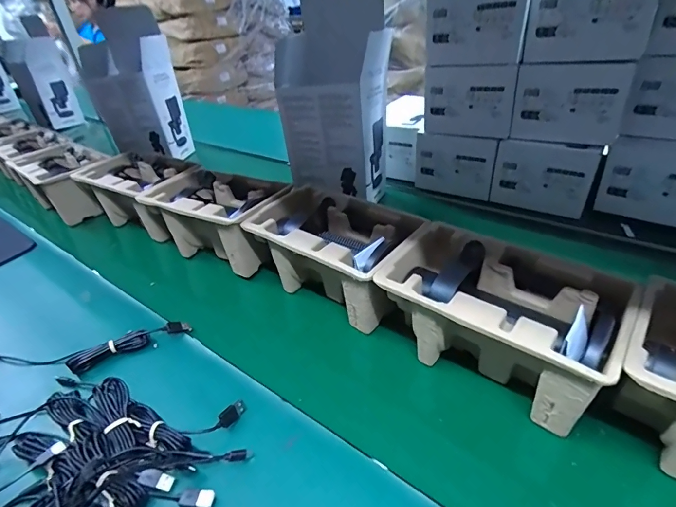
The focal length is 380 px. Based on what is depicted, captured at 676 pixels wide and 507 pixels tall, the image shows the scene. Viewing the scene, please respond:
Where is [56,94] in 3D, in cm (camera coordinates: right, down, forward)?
(-106.3, -60.0, 144.5)

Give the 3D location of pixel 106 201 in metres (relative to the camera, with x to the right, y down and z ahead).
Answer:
(-0.443, -0.099, 0.732)

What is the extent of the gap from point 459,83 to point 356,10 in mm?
221

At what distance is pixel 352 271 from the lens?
423mm

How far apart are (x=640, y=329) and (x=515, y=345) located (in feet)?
0.344

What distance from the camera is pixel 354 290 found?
0.455 m

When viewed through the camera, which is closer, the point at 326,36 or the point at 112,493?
the point at 112,493

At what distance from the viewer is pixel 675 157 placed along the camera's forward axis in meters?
0.573

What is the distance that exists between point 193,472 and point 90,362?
218 millimetres

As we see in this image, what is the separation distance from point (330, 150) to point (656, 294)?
48.4cm

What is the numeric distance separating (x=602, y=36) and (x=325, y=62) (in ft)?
1.405

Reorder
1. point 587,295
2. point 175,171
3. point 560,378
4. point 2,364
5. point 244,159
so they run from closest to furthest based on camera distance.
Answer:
1. point 560,378
2. point 587,295
3. point 2,364
4. point 175,171
5. point 244,159

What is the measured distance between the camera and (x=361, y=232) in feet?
1.787

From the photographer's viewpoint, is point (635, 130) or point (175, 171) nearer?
point (635, 130)

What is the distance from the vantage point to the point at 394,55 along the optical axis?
1.407m

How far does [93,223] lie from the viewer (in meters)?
0.809

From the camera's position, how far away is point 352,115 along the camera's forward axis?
2.119ft

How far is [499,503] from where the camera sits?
405mm

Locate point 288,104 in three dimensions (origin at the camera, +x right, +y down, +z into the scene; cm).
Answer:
(-8.2, -24.8, 63.8)

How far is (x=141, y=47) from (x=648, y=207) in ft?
3.407

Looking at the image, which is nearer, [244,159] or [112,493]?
[112,493]

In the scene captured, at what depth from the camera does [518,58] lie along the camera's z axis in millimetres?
582

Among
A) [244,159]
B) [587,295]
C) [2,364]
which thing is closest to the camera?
[587,295]
